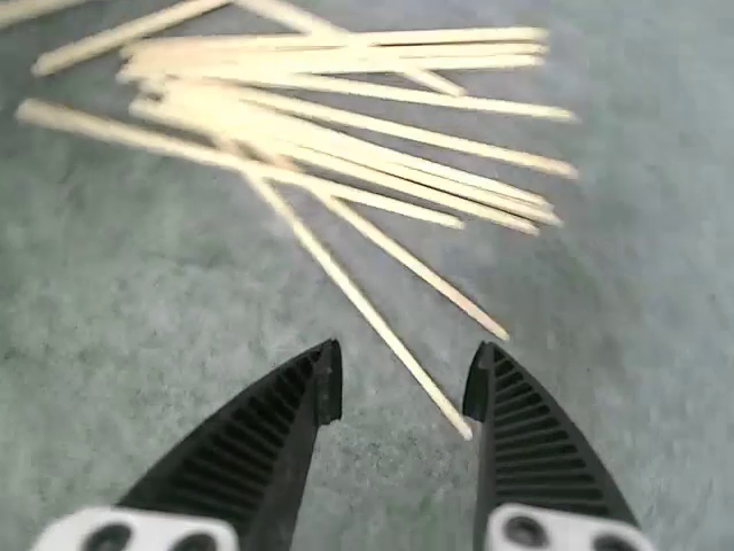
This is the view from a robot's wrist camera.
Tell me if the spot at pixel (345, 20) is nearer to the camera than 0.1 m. no
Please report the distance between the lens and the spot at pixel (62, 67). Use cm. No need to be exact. 22 cm
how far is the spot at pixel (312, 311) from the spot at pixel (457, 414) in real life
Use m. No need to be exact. 0.09 m
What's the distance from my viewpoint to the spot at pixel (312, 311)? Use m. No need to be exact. 0.25 m
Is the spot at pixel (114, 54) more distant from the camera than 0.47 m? no
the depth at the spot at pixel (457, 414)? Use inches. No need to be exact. 11 in
